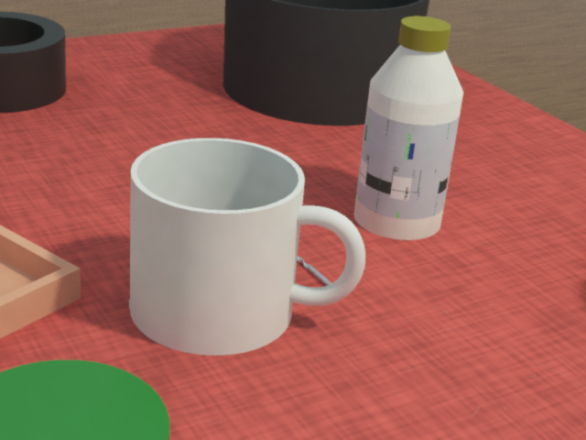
For the mug located at (223, 255) and the bottle located at (409, 135), which is farther from the camera?
The bottle.

Out of the surface at (133, 394) and the surface at (388, 24), which is closer in?
The surface at (133, 394).

the depth at the surface at (72, 52) in m?
About 0.913 m.

Compute the depth of the surface at (114, 291) in camera coordinates. [m]
About 0.567 m.

Tell me whether the surface at (79, 366) is closer to the camera than the surface at (330, 0).
Yes.

What's the depth to the surface at (365, 106) in m?
About 0.809 m.

How far would I have to move to get from the mug located at (223, 255) to the bottle located at (409, 135) in a straight line in m?
About 0.175 m.

